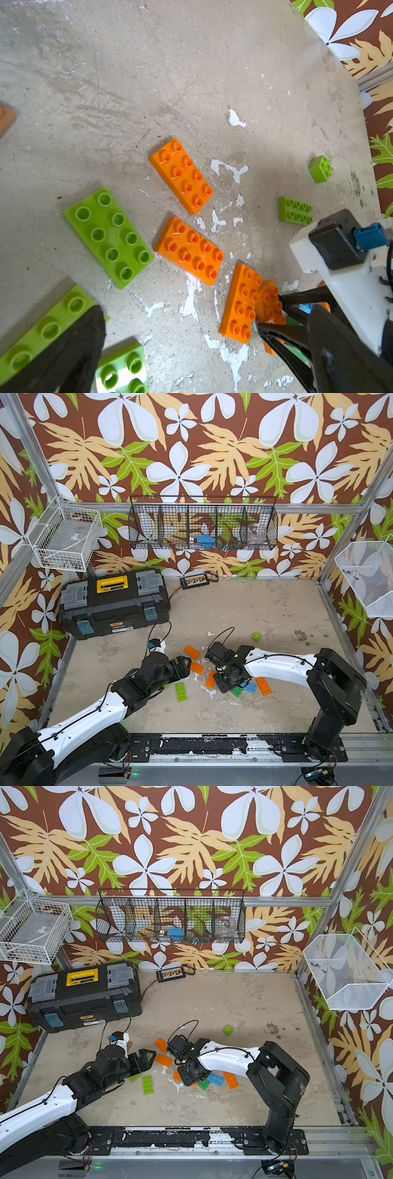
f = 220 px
The left/right displacement of the lime square brick at (122, 370) relative to the tool tip is 0.06 metres left.
For the fingertips to be even with the lime square brick at (122, 370), the arm must advance 0.02 metres.
